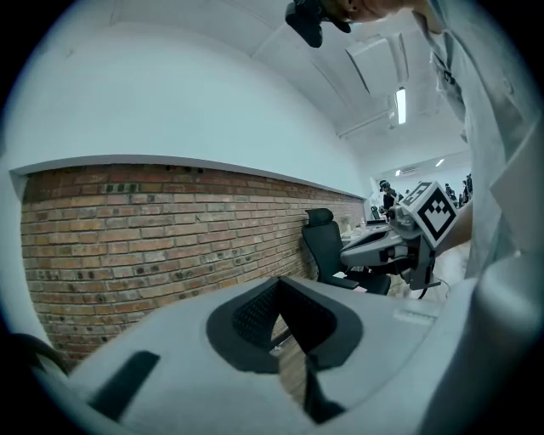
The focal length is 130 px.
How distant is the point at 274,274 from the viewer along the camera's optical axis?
0.95 meters

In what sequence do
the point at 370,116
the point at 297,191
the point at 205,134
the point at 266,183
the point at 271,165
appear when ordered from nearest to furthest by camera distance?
1. the point at 205,134
2. the point at 271,165
3. the point at 266,183
4. the point at 297,191
5. the point at 370,116

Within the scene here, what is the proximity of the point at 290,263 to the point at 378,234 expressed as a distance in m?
0.97

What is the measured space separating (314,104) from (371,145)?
238.1cm

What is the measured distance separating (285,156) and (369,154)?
11.955 feet

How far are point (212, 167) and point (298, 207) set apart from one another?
0.86 meters

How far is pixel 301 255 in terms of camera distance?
1.19 metres

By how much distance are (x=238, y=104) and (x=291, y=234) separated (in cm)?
114.4

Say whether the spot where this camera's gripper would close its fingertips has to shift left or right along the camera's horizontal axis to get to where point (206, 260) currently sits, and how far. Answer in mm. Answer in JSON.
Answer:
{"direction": "left", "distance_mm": 387}

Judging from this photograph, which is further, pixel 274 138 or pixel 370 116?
pixel 370 116

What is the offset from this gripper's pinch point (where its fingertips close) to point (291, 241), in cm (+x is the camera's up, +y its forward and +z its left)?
(-17.6, 101.3, -15.1)

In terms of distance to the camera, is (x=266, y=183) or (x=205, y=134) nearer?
(x=205, y=134)

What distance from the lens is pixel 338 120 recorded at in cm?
214.9

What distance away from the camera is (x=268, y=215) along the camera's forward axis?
99.6 cm

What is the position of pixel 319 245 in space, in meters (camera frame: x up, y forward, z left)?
(-0.258, 1.084, -0.407)

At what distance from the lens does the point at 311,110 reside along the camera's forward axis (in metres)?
1.62

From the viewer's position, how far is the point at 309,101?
66.35 inches

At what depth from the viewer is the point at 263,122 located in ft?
2.97

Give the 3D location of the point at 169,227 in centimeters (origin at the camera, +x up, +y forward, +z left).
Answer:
(-5.8, 55.9, 54.0)

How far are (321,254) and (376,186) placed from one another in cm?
417.2

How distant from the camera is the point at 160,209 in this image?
1.760ft

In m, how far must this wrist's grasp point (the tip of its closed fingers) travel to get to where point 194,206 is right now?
0.72

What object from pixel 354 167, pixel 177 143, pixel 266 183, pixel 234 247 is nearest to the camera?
pixel 177 143

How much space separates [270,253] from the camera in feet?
3.16

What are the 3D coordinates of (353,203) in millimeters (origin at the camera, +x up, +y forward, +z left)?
(281, 2566, -1771)

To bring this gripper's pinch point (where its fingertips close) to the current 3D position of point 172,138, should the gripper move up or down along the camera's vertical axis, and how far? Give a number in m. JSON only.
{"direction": "up", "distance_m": 0.438}

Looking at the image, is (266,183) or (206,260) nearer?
(206,260)
